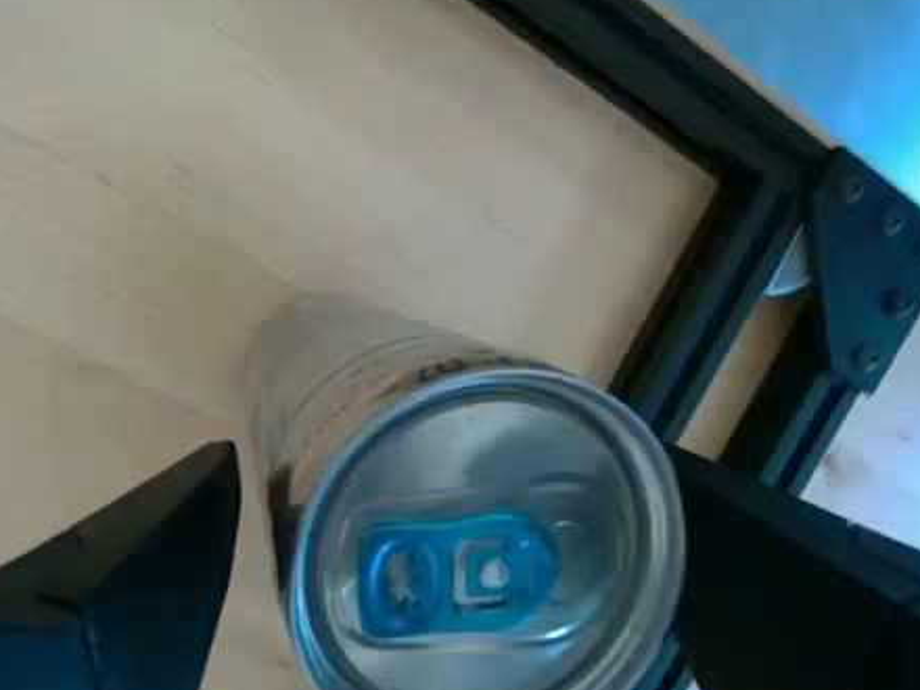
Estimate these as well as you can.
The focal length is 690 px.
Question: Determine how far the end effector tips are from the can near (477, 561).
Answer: I'd put it at 0.025 metres.

